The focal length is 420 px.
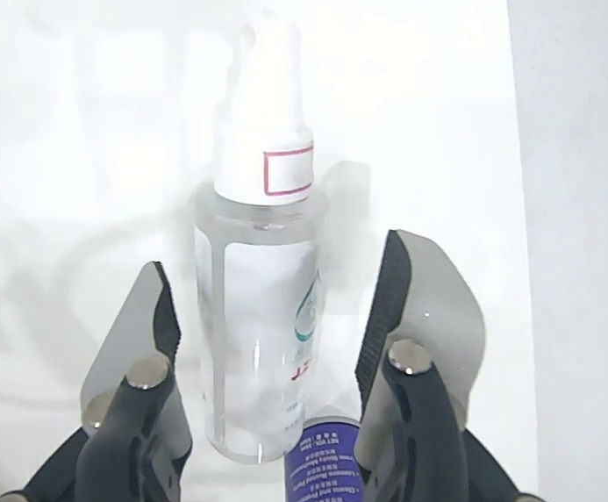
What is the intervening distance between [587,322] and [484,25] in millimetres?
976

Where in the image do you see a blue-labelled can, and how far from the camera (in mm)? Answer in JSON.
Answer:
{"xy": [325, 478], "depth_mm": 167}

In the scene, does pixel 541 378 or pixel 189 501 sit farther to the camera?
pixel 541 378

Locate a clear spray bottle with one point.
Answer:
[258, 307]

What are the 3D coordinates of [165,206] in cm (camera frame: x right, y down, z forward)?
(-4.7, -1.3, 13.9)

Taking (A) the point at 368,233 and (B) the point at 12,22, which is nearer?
(B) the point at 12,22

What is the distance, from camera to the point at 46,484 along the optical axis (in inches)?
2.84

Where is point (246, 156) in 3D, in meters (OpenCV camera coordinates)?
(-0.015, -0.021, 0.101)

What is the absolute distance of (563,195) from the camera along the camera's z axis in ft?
2.52

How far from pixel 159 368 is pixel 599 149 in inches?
34.17

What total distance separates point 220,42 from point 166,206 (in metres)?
0.06

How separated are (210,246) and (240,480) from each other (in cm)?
16.1

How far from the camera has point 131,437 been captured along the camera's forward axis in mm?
70

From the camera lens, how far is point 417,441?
0.07m

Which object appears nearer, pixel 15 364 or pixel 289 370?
pixel 289 370

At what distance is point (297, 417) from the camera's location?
13.7 centimetres

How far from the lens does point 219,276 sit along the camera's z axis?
0.361ft

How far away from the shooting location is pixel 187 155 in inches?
5.15

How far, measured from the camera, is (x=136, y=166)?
0.431 feet
